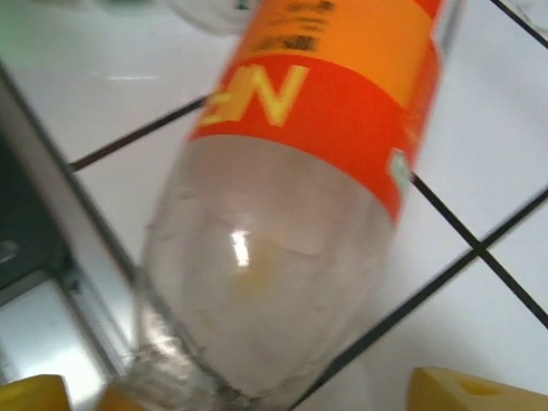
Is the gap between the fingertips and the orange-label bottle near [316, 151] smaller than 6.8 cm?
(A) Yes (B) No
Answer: A
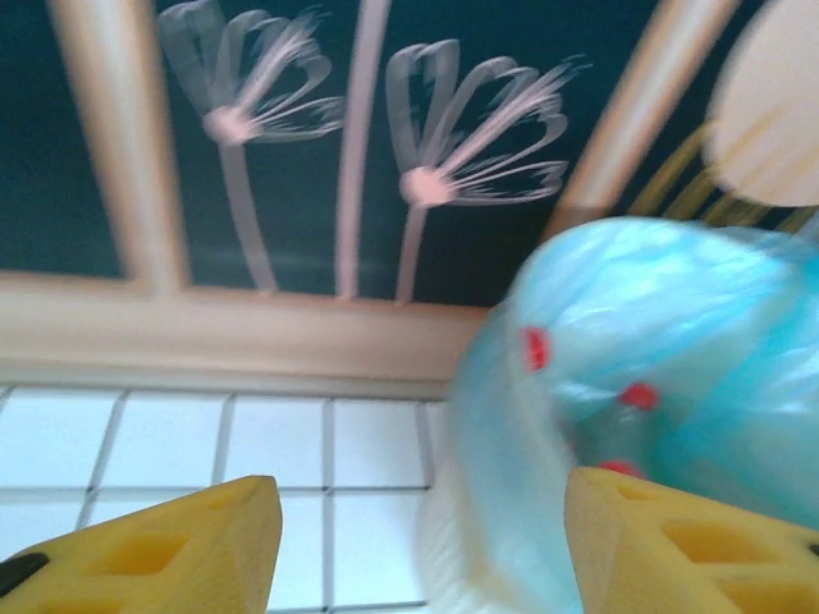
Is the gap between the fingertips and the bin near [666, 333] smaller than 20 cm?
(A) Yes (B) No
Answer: B
